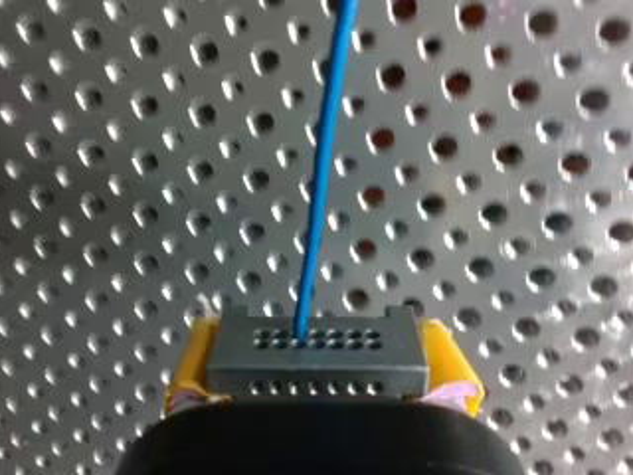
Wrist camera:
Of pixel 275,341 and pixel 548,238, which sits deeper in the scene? pixel 548,238
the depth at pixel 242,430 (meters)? 0.080 m
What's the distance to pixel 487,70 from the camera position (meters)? 0.182 m
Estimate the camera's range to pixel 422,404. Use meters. 0.085 m
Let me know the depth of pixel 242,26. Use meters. 0.191 m
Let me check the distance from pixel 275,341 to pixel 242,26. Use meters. 0.115 m
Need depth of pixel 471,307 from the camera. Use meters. 0.210 m
